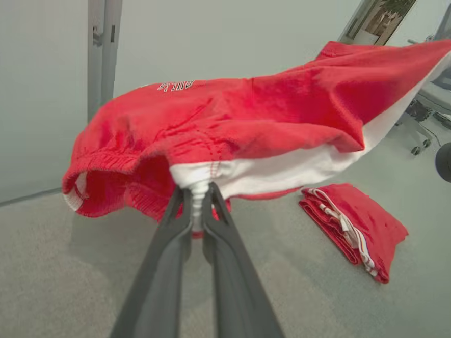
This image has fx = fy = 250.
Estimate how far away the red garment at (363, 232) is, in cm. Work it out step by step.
True span ≈ 17.6 cm
Edge pixels: (312, 189), (393, 257)
Span in pixels = √((393 - 312)² + (257 - 189)²) = 106 px
Distance from the camera = focal length · true span / span in pixels = 250 · 17.6 / 106 = 41.5 cm
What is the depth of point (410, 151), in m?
1.67
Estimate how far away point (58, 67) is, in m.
0.46
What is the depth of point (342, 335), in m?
0.29
